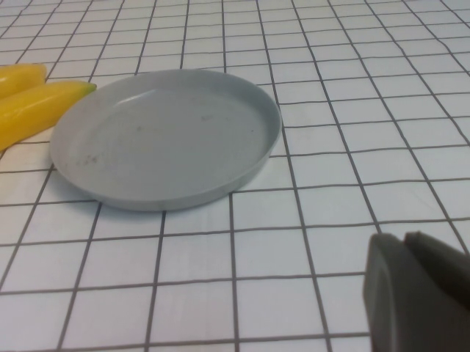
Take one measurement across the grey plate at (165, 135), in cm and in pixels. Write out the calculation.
True span ≈ 18.6 cm
Edges: (51, 140), (277, 140)
Apparent span = 277 - 51 = 226 px
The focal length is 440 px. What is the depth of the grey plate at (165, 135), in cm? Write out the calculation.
Depth = focal length * true span / apparent span = 440 * 18.6 / 226 = 36.2 cm
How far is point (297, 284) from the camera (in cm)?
26.7
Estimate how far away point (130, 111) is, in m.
0.428
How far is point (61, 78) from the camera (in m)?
0.501
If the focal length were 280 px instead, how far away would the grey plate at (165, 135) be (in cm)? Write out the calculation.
Depth = focal length * true span / apparent span = 280 * 18.6 / 226 = 23.0 cm
